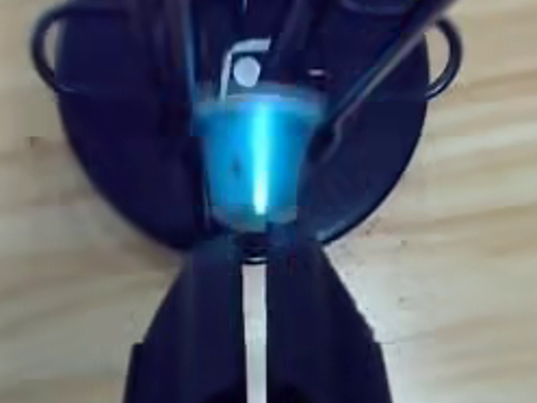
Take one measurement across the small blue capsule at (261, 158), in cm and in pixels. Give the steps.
True size ≈ 2.6 cm
Endpoints: (204, 166), (305, 153)
Apparent size = √((305 - 204)² + (166 - 153)²) = 102 px
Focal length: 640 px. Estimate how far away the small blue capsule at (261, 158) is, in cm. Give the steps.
Distance from the camera = focal length · true size / apparent size = 640 · 2.6 / 102 = 16.3 cm
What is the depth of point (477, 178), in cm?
20.3
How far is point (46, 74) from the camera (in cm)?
16.8
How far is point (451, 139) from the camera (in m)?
0.202
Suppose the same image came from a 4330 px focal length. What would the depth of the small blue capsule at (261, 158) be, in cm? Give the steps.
Distance from the camera = focal length · true size / apparent size = 4330 · 2.6 / 102 = 110.4 cm
